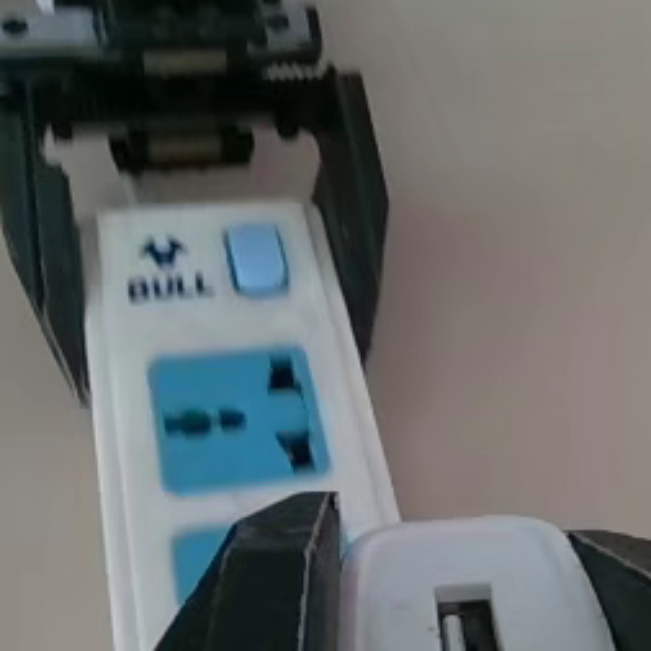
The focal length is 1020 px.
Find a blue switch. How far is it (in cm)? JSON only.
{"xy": [256, 256], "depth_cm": 23.3}
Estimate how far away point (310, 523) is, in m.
0.089
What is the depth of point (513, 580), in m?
0.087
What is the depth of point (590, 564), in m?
0.089
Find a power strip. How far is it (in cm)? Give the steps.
Pixel: (227, 392)
Edges: (95, 451), (374, 424)
Apparent size = sqrt((374 - 95)^2 + (451 - 424)^2) = 280 px
Real size ≈ 5.8 cm
Depth = focal length * real size / apparent size = 1020 * 5.8 / 280 = 21.1 cm
